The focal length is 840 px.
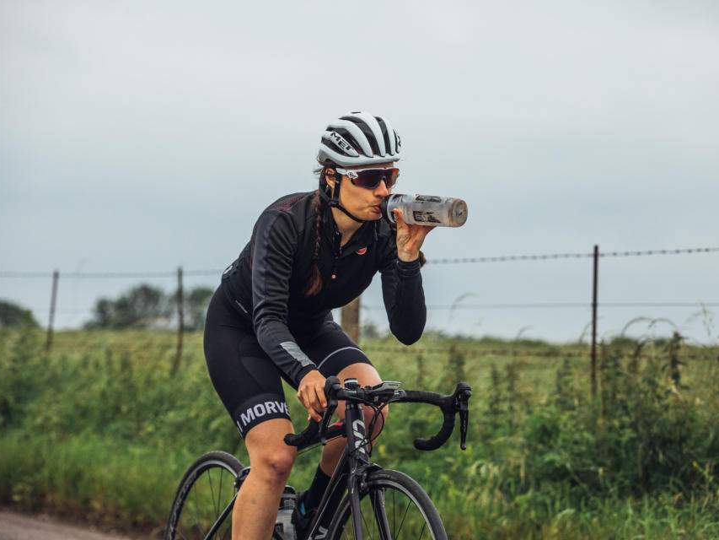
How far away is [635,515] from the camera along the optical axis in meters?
5.67

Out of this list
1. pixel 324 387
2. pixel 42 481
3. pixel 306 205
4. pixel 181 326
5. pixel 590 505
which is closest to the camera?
pixel 324 387

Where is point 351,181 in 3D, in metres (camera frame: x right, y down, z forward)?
(-0.03, -0.39, 3.73)

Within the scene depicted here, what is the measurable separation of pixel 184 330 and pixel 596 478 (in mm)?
7287

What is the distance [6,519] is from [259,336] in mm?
5104

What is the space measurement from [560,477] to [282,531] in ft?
10.3

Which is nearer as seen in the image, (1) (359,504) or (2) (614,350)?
(1) (359,504)

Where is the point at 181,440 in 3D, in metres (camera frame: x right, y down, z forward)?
(-1.85, 1.77, 8.78)

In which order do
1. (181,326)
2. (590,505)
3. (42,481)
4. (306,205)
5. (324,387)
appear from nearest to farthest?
(324,387) < (306,205) < (590,505) < (42,481) < (181,326)

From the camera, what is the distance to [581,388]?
7.00m

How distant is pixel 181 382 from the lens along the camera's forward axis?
10.1m

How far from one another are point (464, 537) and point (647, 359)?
83.1 inches

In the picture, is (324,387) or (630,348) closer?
(324,387)

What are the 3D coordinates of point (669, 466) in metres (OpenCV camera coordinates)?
(2.24, 1.42, 6.11)

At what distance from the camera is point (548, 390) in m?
7.53

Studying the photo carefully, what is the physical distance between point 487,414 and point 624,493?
156 cm

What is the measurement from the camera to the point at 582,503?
592 cm

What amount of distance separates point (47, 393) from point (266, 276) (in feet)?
25.7

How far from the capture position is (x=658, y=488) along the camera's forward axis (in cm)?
602

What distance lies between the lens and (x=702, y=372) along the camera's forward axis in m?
6.50

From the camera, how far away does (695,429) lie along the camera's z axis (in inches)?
243

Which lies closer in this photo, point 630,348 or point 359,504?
point 359,504

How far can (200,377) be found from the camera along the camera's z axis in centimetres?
978
